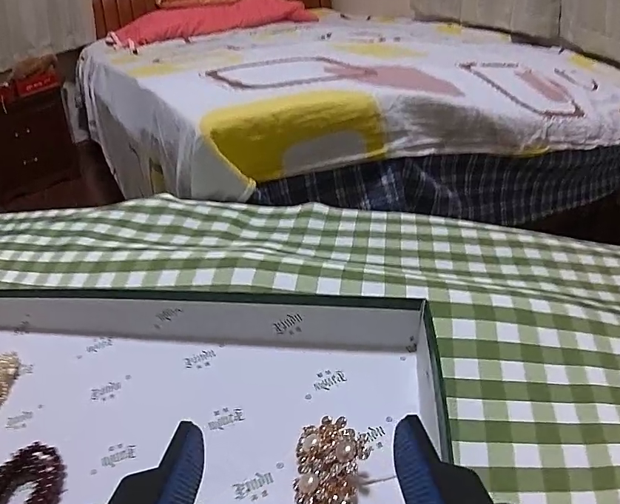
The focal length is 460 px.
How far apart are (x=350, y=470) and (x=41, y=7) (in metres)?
2.48

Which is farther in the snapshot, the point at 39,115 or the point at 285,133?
the point at 39,115

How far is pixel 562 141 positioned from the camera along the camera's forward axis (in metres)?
0.73

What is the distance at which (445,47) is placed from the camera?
1.04 m

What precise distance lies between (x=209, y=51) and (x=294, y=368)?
3.562ft

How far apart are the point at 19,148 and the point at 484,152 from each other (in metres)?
1.99

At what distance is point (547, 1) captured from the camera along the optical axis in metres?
1.30

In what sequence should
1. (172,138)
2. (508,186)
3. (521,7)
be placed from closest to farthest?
(172,138), (508,186), (521,7)

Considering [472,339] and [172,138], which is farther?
[172,138]

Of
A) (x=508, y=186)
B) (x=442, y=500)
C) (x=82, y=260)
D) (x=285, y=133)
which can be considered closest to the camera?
(x=442, y=500)

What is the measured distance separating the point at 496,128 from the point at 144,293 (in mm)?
581

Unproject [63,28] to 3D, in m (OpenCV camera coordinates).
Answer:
(-1.207, -1.184, 1.855)

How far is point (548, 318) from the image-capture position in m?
0.27

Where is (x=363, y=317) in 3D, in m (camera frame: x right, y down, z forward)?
(0.030, 0.036, 0.249)

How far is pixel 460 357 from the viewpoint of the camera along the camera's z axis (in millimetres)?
250

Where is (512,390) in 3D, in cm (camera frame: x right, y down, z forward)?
(11.4, 7.4, 22.8)

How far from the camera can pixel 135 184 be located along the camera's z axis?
943 millimetres

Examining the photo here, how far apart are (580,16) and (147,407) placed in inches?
66.92

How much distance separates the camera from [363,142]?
533 mm

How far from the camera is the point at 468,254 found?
381 millimetres

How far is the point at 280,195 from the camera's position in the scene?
0.51 m

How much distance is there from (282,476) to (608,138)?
975 millimetres

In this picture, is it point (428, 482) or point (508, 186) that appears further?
point (508, 186)
